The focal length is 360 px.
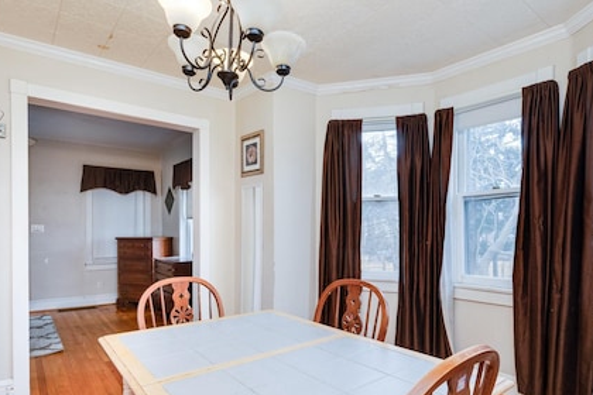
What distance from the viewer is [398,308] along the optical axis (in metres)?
3.07

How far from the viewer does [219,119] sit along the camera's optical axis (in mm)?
3497

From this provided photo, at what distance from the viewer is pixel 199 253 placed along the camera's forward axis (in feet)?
10.7

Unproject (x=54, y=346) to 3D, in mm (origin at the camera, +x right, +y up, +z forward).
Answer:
(-2487, -1532, 3430)

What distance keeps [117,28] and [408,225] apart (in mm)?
2597

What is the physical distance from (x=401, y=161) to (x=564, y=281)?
143 cm

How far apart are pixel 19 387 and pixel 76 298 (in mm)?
3413

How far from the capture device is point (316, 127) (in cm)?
346

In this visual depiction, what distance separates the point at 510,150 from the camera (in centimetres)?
284

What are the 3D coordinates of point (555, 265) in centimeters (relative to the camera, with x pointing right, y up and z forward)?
(161, -44, 233)

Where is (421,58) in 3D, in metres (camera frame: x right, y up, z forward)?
(0.96, 1.06, 3.00)

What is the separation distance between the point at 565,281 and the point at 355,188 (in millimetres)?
1605

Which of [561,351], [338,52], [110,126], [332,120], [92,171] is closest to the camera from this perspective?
[561,351]

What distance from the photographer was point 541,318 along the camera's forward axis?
2373 mm

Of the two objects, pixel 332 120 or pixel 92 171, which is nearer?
pixel 332 120

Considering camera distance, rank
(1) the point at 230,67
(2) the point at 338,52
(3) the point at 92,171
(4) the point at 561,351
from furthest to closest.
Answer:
(3) the point at 92,171 → (2) the point at 338,52 → (4) the point at 561,351 → (1) the point at 230,67

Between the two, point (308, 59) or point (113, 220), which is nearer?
point (308, 59)

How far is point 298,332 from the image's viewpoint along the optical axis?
174cm

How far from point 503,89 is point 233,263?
2.61 meters

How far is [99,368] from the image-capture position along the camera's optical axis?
292 centimetres

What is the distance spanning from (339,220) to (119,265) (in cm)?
392

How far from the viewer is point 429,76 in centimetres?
325

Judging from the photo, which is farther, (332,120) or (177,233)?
(177,233)
